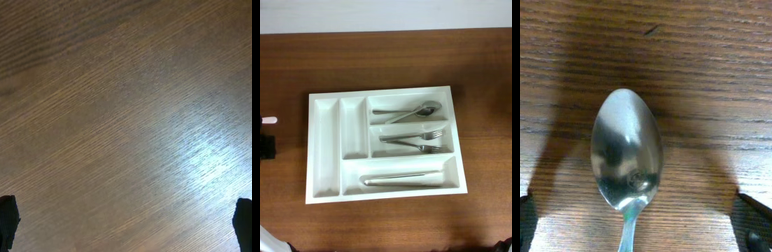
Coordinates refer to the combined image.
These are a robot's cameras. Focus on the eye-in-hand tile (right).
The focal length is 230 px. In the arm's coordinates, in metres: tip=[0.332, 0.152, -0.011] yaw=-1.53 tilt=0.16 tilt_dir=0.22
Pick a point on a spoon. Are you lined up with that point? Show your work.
Spoon: at (626, 161)
Spot straight below the gripper: (633, 206)
Offset right in the image ≈ -0.002 m
Offset up in the image ≈ 0.027 m
Image right, in the arm's axes = (cos(yaw), sin(yaw)) = (cos(-1.53), sin(-1.53)) = (0.041, -0.999)
Image up, in the arm's axes = (-sin(yaw), cos(yaw)) = (0.999, 0.041)
Move = offset right × image right + offset up × image up = -0.002 × (0.041, -0.999) + 0.027 × (0.999, 0.041) = (0.027, 0.003) m
New position = tip + move = (0.332, 0.152) + (0.027, 0.003) = (0.359, 0.155) m
Length of the move = √(0.027² + 0.003²) = 0.027 m
Lined up (within 0.02 m)? 0.027 ≥ 0.02, so no
